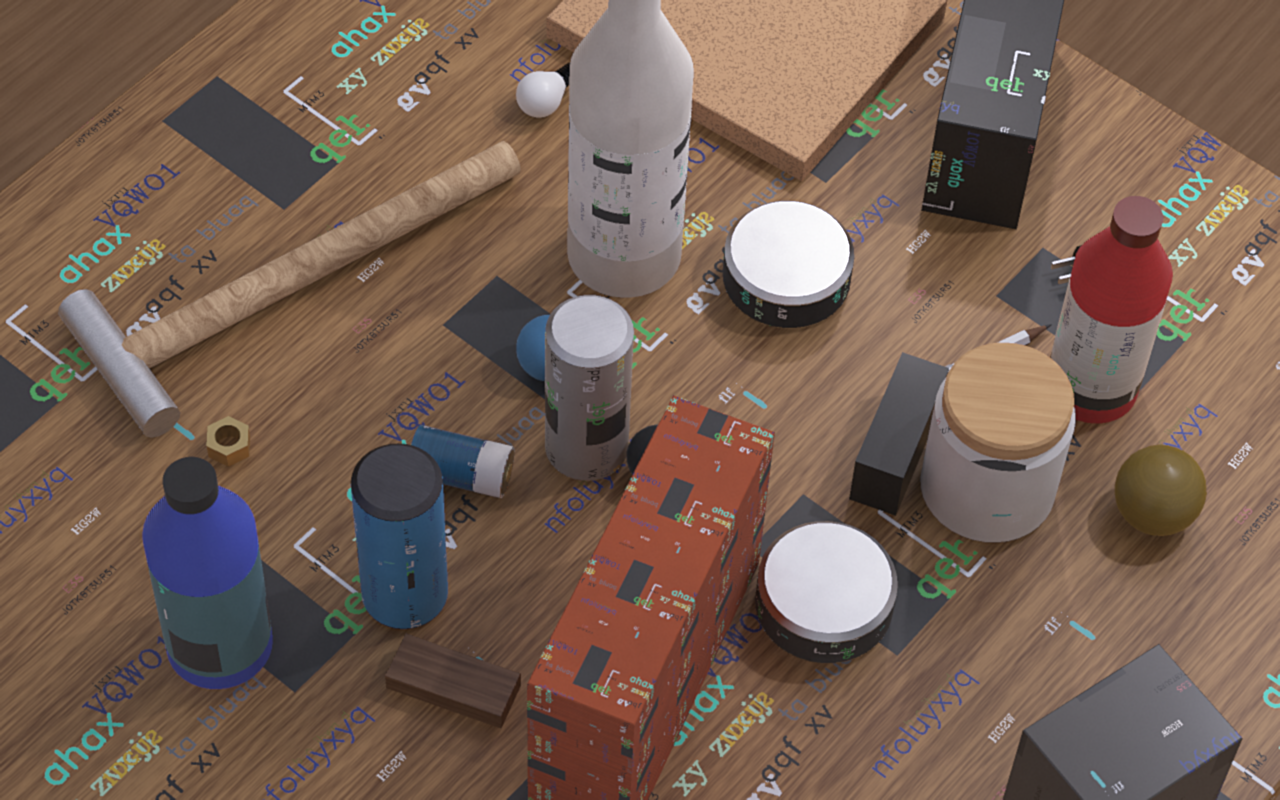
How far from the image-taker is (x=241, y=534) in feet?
5.486

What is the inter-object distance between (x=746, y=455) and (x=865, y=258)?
31.0 cm

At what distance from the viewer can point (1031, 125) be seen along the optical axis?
1.910 metres

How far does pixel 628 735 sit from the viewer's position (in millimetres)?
1612

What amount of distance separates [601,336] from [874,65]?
380 mm

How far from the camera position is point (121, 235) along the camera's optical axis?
1.961 meters

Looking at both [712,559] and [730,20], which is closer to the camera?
[712,559]

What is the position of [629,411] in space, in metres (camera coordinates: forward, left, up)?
(1.831, 0.007, -0.007)

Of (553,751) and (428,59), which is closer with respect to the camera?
(553,751)

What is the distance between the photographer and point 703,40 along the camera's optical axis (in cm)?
204.1

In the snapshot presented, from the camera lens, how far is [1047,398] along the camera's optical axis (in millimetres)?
1778

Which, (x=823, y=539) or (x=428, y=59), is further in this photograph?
(x=428, y=59)

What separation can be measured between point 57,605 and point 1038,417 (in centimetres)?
60.7

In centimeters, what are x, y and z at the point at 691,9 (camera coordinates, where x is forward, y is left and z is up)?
(205.6, -3.6, 27.2)

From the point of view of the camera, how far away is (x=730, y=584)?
1751 millimetres

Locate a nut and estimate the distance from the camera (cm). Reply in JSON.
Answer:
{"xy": [224, 431], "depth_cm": 186.9}

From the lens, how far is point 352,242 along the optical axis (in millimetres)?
1934

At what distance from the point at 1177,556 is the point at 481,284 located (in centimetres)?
48.4

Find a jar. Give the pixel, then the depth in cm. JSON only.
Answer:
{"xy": [998, 442], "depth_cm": 175.9}
